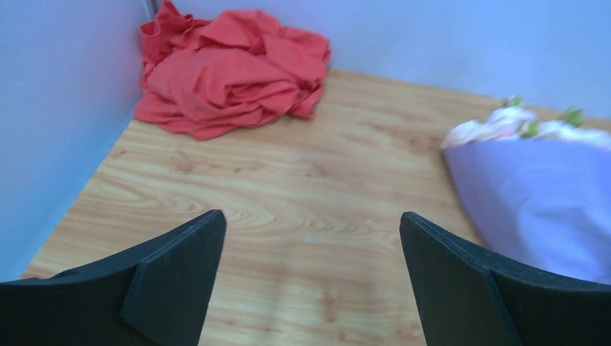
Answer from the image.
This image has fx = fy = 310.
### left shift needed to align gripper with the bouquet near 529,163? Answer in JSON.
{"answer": false}

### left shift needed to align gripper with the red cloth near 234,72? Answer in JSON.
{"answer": true}

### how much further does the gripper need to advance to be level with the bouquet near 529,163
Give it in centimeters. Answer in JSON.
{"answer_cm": 16.2}

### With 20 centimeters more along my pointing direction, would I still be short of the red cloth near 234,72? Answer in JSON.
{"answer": true}

